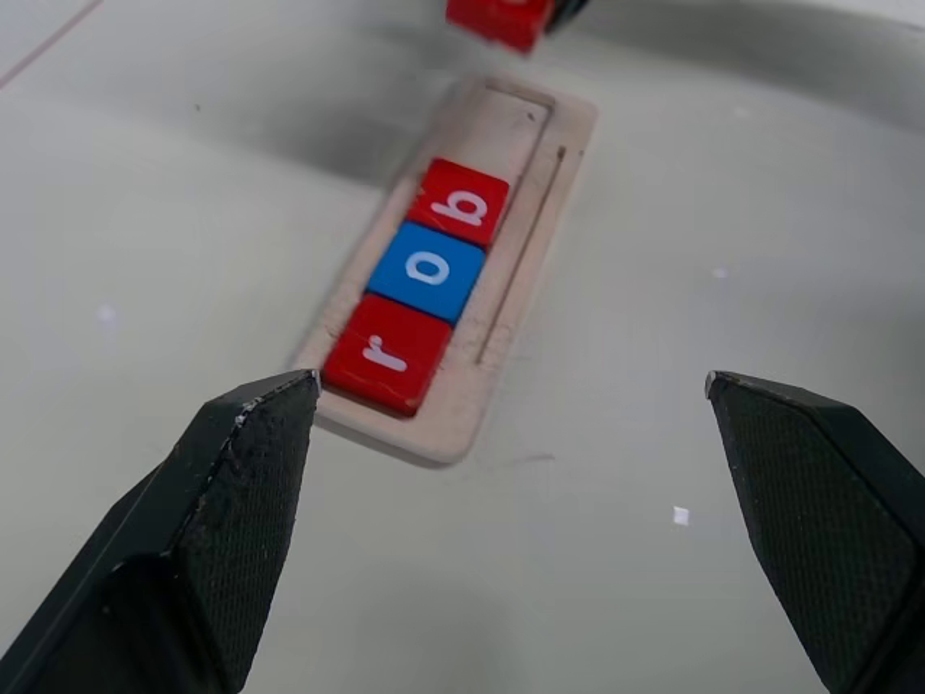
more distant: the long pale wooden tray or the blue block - the long pale wooden tray
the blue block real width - 3.1 centimeters
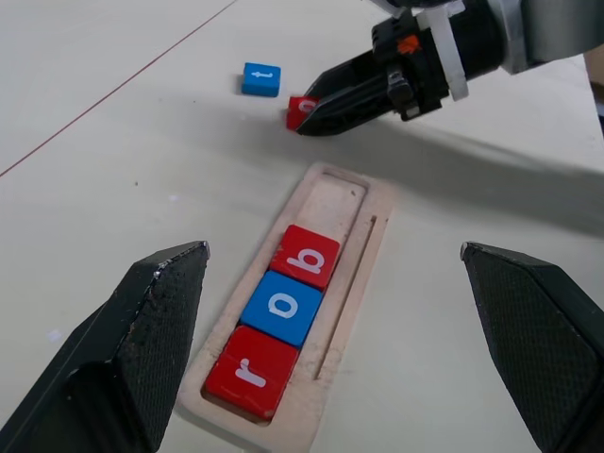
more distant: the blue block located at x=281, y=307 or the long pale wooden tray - the long pale wooden tray
